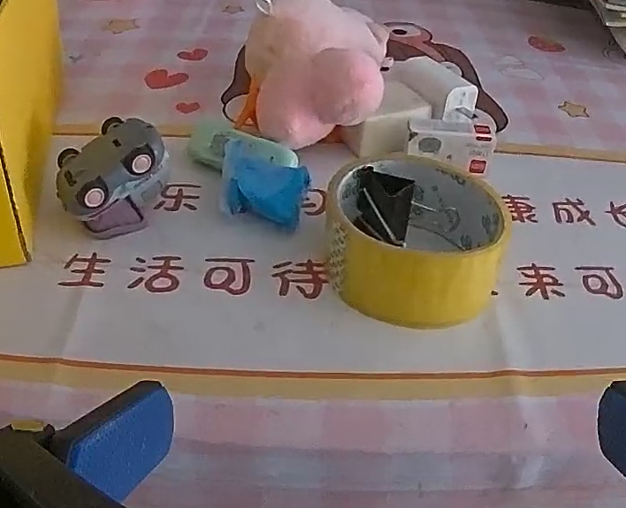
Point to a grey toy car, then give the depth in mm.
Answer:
(110, 174), 317 mm

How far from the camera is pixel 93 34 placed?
1.788 feet

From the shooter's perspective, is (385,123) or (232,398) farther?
(385,123)

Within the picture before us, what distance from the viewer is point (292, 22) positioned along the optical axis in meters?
0.41

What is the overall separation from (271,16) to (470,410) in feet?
0.94

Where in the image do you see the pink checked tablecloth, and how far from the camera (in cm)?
(407,439), 25.9 cm

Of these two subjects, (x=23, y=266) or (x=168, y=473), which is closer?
(x=168, y=473)

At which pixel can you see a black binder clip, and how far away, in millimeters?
(385, 200), 322 millimeters

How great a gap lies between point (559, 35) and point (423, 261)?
44.6 cm

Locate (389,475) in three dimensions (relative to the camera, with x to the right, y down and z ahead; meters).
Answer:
(0.028, 0.086, 0.246)

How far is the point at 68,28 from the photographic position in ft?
1.83

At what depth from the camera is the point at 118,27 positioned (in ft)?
1.83

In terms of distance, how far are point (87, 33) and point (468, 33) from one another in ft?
1.16

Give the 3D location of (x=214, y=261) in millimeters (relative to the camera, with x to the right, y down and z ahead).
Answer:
(-50, 4, 332)

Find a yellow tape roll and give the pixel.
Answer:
[416,245]

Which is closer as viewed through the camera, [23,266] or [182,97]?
[23,266]

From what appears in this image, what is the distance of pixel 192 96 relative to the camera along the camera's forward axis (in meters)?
0.46

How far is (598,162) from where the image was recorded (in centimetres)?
42.8

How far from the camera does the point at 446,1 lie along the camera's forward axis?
2.154 ft

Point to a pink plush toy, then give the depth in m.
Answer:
[318,68], 0.370 m

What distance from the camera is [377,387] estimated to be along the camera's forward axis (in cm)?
27.8

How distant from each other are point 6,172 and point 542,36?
519 mm
